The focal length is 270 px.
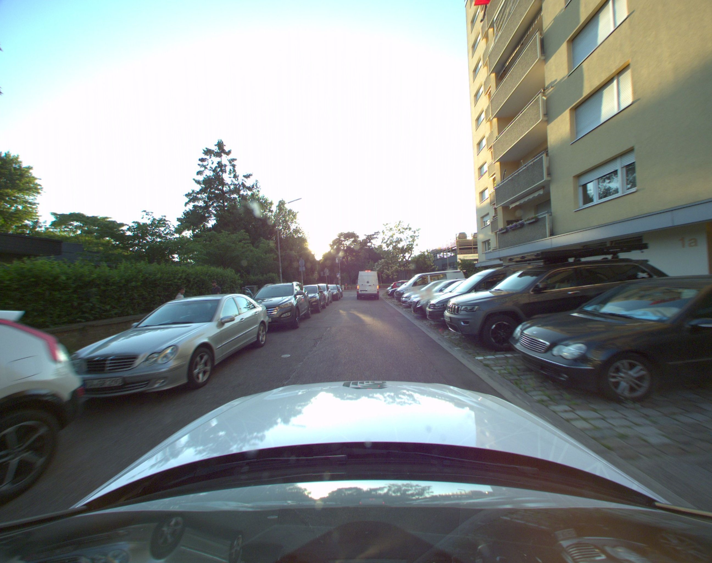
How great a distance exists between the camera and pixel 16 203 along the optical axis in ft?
114

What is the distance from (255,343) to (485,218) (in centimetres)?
2926

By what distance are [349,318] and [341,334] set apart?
3.65m

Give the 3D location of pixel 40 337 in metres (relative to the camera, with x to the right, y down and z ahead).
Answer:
(-2.89, 0.51, 2.40)

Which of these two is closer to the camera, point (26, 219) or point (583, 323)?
point (583, 323)

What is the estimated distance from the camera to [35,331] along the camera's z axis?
7.79 feet

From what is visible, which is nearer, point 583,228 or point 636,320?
point 636,320

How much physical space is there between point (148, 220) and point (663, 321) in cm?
1929

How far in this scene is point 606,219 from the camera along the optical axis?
376 inches

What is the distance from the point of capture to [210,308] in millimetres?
7067

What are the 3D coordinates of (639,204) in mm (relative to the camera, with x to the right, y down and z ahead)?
(8824, -2351, 8442)

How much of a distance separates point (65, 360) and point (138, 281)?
8.40 metres

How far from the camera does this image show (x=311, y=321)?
1064 centimetres

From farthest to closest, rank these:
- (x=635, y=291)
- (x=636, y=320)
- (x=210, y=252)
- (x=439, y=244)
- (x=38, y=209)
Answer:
(x=439, y=244), (x=38, y=209), (x=210, y=252), (x=635, y=291), (x=636, y=320)

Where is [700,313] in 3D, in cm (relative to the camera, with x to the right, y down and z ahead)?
(412, 40, 324)

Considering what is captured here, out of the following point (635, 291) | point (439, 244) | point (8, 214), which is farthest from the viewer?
point (439, 244)

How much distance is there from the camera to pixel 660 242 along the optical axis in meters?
8.00

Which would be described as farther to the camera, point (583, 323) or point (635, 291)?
point (635, 291)

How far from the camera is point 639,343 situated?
3.19 meters

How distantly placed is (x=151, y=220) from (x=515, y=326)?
53.4 feet

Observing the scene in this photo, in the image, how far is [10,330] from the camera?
2220 millimetres

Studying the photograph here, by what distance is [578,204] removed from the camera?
10.9 meters

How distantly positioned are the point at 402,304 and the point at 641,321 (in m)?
14.4
